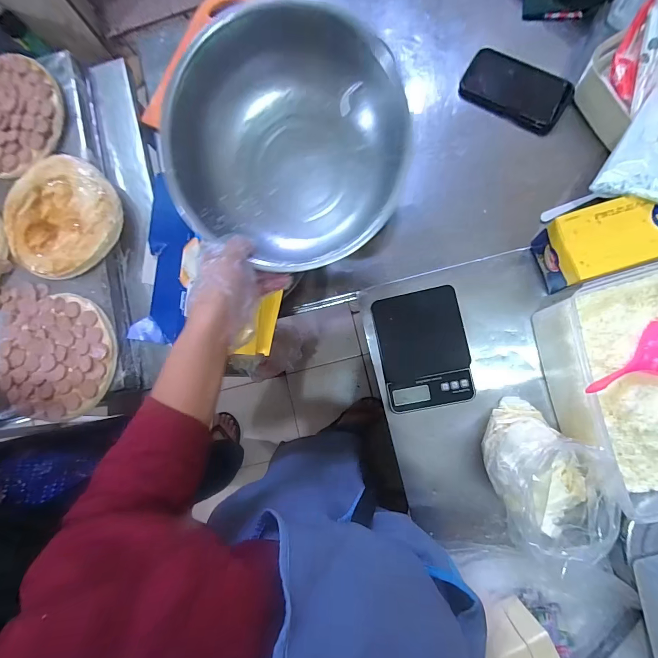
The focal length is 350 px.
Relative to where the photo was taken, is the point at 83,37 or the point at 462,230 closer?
the point at 462,230

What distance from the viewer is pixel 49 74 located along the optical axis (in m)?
0.630

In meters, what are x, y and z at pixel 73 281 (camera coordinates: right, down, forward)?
(-0.419, -0.074, 0.602)

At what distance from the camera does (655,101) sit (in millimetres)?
520

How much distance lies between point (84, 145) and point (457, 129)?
63.1cm

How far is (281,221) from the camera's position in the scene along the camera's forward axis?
47.0cm

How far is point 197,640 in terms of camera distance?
162 millimetres

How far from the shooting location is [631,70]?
540 millimetres

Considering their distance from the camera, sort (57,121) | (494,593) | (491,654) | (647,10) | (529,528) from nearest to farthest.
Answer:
(529,528) → (491,654) → (494,593) → (647,10) → (57,121)

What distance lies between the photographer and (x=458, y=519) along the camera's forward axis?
493 mm

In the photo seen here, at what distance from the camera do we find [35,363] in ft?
1.850

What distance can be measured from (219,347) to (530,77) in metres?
0.666

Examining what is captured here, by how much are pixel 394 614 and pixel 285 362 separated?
64.5 centimetres

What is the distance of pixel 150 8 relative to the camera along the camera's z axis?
1.400 metres

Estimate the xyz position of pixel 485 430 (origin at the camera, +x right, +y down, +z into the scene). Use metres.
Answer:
(0.236, 0.155, 0.505)

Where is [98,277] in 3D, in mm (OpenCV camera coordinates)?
(-378, -80, 599)

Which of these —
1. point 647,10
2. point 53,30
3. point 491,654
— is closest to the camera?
point 491,654

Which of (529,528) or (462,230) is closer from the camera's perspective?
(529,528)

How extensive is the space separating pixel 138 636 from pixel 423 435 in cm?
43.3

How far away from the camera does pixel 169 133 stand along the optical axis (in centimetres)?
39.5

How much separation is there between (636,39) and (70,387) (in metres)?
0.987

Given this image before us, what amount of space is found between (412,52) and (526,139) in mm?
245

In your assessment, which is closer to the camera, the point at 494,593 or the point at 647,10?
the point at 494,593
